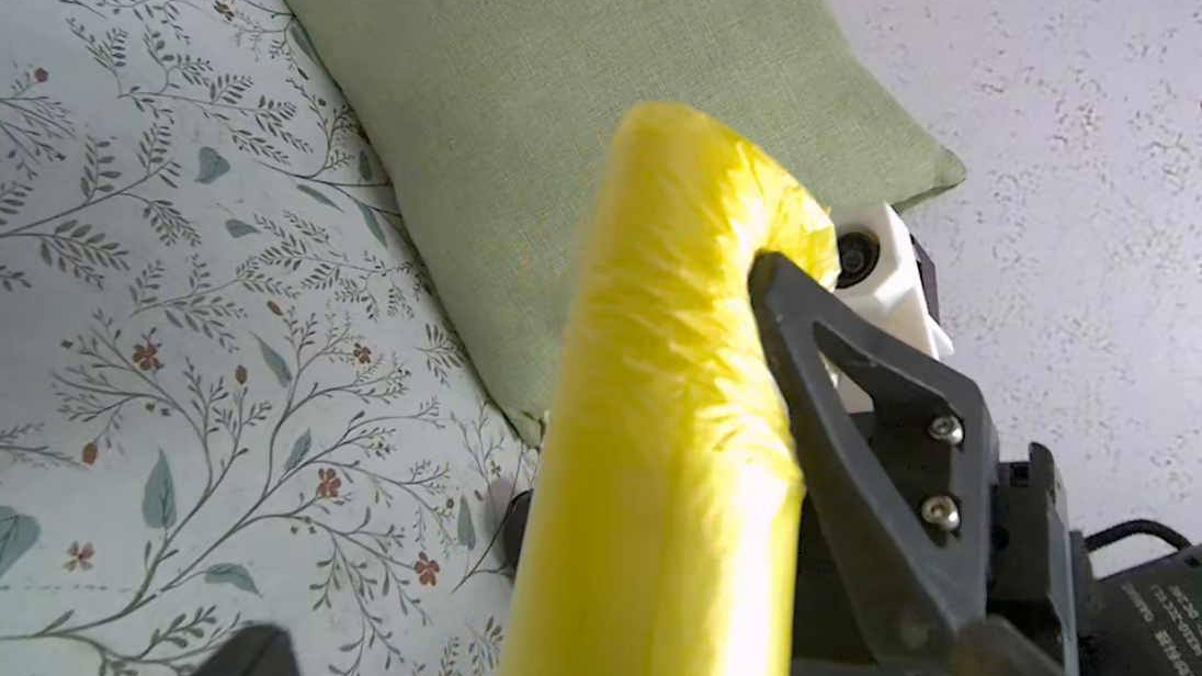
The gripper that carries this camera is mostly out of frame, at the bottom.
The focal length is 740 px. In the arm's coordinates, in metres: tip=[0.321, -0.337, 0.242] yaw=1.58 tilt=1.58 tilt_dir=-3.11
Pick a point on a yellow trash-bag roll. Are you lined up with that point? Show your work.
Yellow trash-bag roll: at (667, 504)
Going straight down, the gripper lands: below the picture
Error right in the picture ≈ -0.006 m
Error up in the picture ≈ 0.016 m
Picture right, in the arm's axes = (cos(yaw), sin(yaw)) = (cos(1.58), sin(1.58)) = (-0.009, 1.000)
Picture up, in the arm's axes = (-sin(yaw), cos(yaw)) = (-1.000, -0.009)
Move = error right · picture right + error up · picture up = -0.006 · (-0.009, 1.000) + 0.016 · (-1.000, -0.009) = (-0.016, -0.006) m
Goal = tip + move = (0.321, -0.337) + (-0.016, -0.006) = (0.305, -0.343) m
Length of the move = √((-0.016)² + (-0.006)²) = 0.017 m
Lined up (within 0.02 m)? 0.017 < 0.02, so yes
